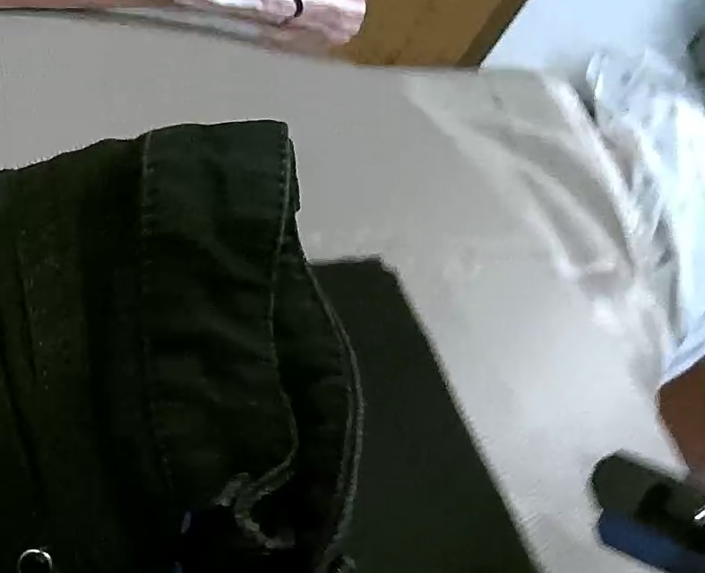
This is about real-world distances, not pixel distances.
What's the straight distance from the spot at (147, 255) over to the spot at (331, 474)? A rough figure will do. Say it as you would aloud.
two inches
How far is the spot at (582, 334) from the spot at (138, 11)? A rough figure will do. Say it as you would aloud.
eighteen inches
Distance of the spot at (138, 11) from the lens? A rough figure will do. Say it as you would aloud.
sixteen inches
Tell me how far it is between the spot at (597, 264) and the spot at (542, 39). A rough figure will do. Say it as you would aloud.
seventeen inches
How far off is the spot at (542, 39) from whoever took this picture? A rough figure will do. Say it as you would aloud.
thirty-five inches
